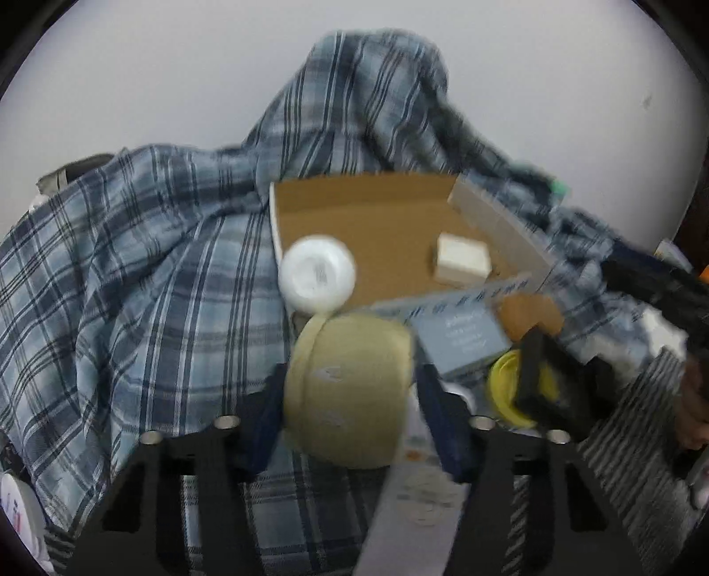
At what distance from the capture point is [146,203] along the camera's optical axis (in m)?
0.217

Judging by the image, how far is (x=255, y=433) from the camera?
71mm

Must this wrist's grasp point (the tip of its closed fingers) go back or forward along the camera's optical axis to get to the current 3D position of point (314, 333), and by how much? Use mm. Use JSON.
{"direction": "back", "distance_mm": 25}

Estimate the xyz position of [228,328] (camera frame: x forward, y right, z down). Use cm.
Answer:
(18.6, -9.3, 2.1)

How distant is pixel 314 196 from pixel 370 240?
0.275ft

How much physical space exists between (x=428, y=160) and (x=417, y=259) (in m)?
0.152

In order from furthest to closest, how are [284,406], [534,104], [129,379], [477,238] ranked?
[534,104]
[477,238]
[129,379]
[284,406]

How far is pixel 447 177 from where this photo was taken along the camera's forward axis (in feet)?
1.034

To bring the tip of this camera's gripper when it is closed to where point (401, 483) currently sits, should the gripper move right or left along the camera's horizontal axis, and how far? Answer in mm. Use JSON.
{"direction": "right", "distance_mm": 22}

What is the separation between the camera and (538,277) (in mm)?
211

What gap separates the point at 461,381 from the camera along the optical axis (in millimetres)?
169

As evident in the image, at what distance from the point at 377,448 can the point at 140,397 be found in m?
0.149

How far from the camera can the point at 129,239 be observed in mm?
202

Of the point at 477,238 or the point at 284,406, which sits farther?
the point at 477,238

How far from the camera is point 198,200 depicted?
0.258m

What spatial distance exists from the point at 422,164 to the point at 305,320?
272 mm

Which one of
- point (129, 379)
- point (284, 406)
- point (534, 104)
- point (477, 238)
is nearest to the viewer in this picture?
point (284, 406)

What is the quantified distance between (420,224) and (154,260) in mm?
281

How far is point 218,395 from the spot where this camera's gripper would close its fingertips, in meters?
0.093

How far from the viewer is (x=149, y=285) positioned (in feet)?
0.660

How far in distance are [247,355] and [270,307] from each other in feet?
0.145

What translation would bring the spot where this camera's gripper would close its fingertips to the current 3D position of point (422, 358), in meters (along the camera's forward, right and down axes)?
(0.038, 0.044, 0.003)

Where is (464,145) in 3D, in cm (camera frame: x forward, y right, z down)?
(29.6, 14.4, -20.1)

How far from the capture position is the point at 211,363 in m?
0.166

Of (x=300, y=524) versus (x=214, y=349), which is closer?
(x=300, y=524)

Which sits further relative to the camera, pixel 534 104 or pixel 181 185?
pixel 534 104

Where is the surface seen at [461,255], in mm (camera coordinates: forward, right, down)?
(229, 96, -39)
